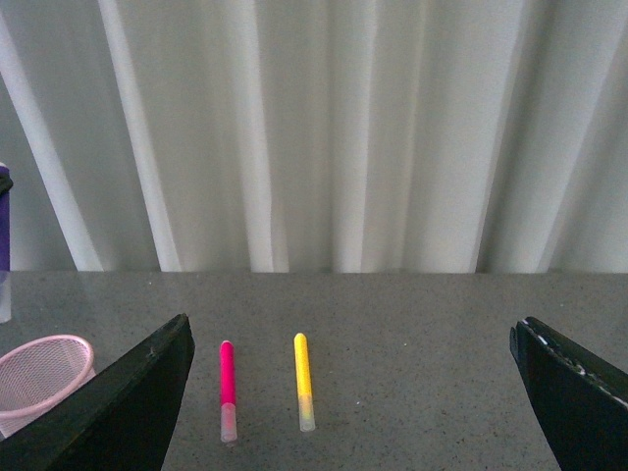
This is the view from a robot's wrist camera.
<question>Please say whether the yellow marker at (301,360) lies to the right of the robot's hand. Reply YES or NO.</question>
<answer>NO</answer>
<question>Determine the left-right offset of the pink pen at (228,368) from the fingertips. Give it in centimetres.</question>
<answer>11.0 cm left</answer>
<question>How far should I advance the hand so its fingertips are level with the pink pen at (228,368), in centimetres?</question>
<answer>approximately 24.6 cm</answer>
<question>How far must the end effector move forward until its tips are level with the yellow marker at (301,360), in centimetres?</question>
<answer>approximately 25.7 cm</answer>
